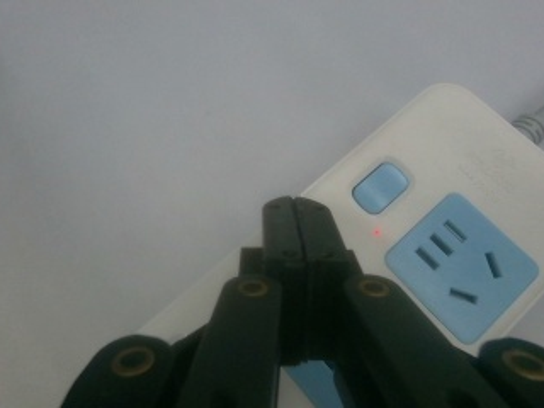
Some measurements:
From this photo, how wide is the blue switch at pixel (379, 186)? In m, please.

Roughly 0.011 metres

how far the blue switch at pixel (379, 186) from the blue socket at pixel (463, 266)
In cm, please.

Roughly 3.4 centimetres

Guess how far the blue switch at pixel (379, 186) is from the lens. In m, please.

Roughly 0.119 metres

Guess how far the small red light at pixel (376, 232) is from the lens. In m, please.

Roughly 0.114 metres

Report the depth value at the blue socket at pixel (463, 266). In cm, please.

Roughly 11.0 centimetres

